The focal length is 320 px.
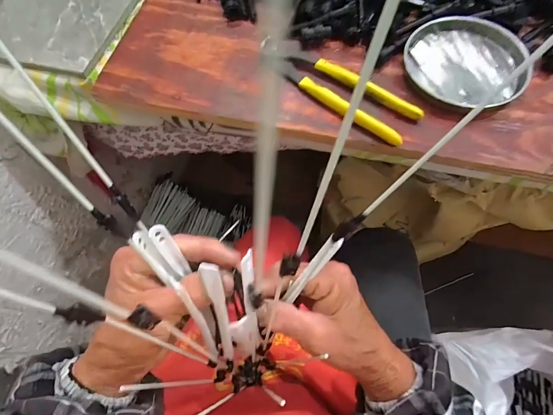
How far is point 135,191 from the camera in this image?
3.049ft

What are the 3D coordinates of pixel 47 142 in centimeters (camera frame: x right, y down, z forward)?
(-38.0, -10.7, 53.6)

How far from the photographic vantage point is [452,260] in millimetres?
1503

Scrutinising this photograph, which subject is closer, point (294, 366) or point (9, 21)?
point (294, 366)

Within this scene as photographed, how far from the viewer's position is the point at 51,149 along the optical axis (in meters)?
0.547

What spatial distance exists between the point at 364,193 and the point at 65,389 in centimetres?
76.3

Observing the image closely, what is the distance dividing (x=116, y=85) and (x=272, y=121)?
0.648ft

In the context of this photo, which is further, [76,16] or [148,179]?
[148,179]

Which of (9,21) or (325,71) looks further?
(9,21)

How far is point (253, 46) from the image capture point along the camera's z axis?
1.339 ft

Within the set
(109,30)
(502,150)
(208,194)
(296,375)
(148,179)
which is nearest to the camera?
(502,150)

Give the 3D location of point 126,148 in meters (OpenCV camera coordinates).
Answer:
(-0.279, -0.110, 0.603)

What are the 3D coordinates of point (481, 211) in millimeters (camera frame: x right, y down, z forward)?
(449, 8, 710)

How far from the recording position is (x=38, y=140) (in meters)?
0.529

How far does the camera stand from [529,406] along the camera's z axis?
0.688 m

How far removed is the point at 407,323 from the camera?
1.528 ft

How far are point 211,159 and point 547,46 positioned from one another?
0.940m

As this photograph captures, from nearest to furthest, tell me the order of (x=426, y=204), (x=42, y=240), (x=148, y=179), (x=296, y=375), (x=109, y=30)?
(x=296, y=375)
(x=109, y=30)
(x=42, y=240)
(x=426, y=204)
(x=148, y=179)

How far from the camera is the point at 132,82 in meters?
0.398

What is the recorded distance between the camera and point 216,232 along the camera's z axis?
1022 mm

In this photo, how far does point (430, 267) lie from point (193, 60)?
4.927 ft

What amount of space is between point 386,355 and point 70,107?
48.7 cm

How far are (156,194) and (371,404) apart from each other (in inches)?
34.49
